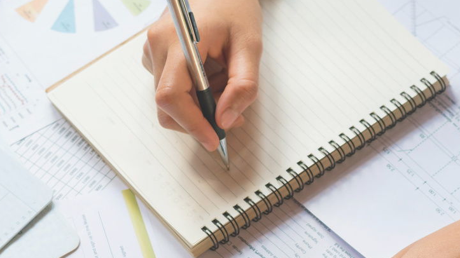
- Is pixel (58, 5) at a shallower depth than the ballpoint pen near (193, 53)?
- No.
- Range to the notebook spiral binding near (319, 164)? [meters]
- 0.592 m.
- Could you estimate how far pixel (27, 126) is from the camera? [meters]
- 0.626 m.
